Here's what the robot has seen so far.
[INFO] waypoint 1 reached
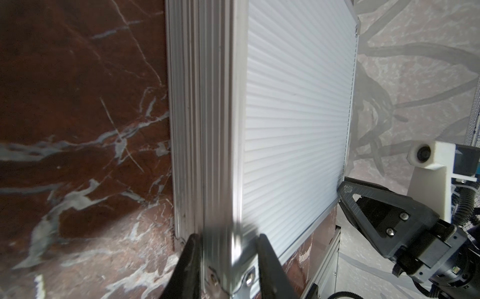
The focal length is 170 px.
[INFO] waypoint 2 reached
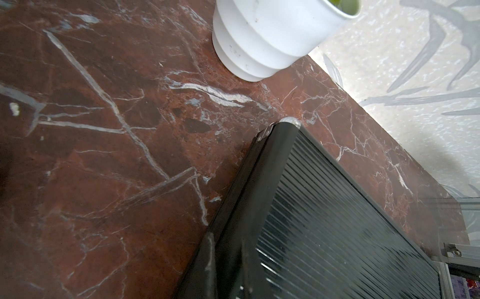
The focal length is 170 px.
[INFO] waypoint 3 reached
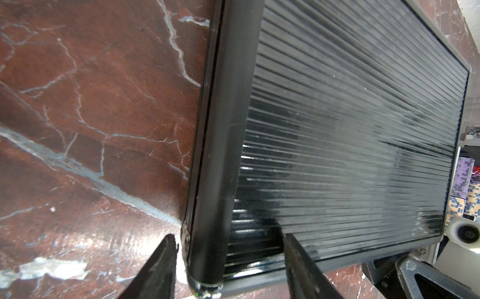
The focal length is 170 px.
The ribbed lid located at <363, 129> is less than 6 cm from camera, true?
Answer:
No.
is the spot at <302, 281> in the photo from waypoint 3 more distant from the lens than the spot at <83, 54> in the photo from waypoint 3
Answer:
No.
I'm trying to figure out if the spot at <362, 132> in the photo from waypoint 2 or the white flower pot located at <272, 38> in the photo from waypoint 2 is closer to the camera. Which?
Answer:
The white flower pot located at <272, 38> in the photo from waypoint 2.
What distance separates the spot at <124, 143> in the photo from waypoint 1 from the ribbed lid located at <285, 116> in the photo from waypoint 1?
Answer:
~9.6 cm.
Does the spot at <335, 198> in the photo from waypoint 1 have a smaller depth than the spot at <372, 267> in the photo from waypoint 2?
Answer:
No.
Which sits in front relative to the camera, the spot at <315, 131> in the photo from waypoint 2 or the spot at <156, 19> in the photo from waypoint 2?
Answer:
The spot at <156, 19> in the photo from waypoint 2.
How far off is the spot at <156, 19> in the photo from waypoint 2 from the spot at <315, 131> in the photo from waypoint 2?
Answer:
~24.9 cm.
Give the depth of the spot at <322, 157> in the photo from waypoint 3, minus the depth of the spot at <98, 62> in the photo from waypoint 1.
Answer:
3.0 cm.
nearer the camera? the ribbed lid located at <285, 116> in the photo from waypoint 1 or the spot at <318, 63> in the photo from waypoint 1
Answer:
The ribbed lid located at <285, 116> in the photo from waypoint 1.
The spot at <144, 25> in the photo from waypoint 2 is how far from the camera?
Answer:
~16.9 cm.
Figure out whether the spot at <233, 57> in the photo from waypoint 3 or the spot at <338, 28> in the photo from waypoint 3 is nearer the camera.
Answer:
The spot at <233, 57> in the photo from waypoint 3.
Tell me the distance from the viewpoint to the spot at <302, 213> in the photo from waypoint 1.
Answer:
~13.6 cm.
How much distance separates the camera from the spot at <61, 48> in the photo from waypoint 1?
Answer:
~7.6 cm.
